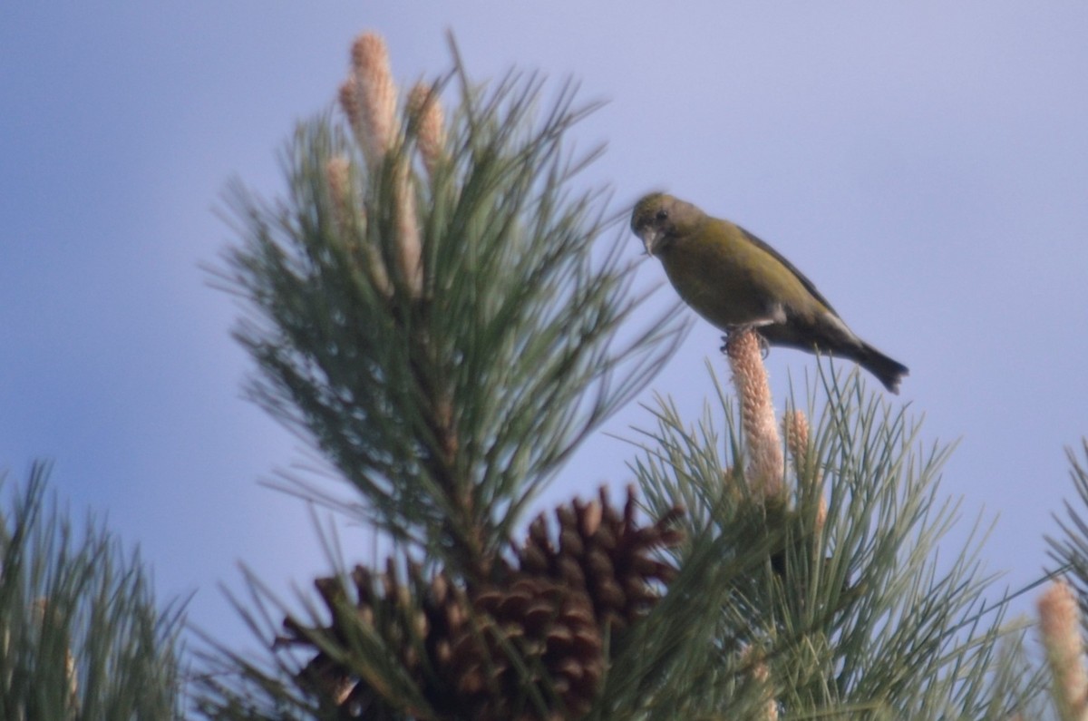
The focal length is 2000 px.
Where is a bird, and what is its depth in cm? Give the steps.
Position in the image: (749, 285)
Endpoints: (633, 210), (898, 383)
Apparent size = sqrt((898 - 633)^2 + (383 - 210)^2) = 316 px
True size ≈ 14.5 cm
Depth = focal length * true size / apparent size = 2000 * 14.5 / 316 = 91.8 cm
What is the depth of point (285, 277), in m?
0.459
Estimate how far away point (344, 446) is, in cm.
45.2
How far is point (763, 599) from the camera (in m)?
0.491
